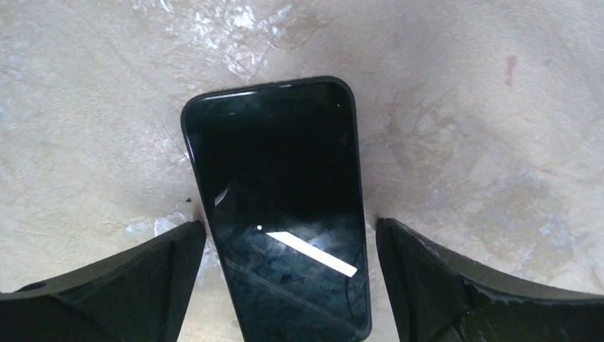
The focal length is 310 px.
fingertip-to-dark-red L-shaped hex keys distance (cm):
not in the image
the phone depth along approach from the jaw tips (cm):
0.6
